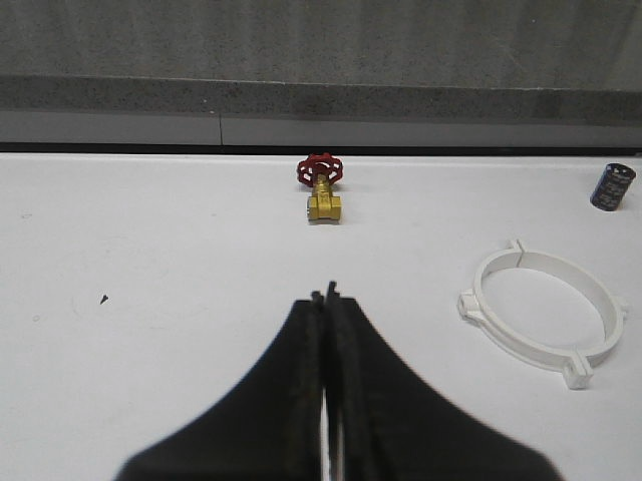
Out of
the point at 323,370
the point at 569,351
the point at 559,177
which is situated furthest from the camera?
the point at 559,177

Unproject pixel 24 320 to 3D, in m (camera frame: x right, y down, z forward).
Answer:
(-0.241, 0.083, 0.401)

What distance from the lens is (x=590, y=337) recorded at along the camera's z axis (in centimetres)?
42.4

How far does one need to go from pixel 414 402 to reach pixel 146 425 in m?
0.32

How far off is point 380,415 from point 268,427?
0.62 inches

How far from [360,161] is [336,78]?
0.354 ft

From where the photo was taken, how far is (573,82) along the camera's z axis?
0.61m

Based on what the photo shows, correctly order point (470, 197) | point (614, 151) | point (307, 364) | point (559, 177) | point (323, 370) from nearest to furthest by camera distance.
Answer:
point (307, 364)
point (323, 370)
point (470, 197)
point (559, 177)
point (614, 151)

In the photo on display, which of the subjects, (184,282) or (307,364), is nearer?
(307,364)

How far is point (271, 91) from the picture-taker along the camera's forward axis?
22.04 inches

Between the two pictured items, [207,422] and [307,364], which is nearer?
[207,422]

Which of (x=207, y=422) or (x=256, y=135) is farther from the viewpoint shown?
(x=256, y=135)

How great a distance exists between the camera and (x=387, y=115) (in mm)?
593

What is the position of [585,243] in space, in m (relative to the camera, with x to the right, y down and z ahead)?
(0.278, 0.026, 0.523)

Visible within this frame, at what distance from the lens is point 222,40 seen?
2.006 feet

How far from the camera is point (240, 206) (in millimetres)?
534

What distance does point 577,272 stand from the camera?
0.47 metres

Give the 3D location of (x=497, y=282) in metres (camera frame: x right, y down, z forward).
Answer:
(0.167, 0.061, 0.470)

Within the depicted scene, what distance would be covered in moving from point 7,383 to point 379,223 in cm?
35.3

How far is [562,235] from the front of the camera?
0.53 metres

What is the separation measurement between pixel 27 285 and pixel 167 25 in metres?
0.34

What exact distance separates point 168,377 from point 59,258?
0.577ft

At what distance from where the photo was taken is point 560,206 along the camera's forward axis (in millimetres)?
569
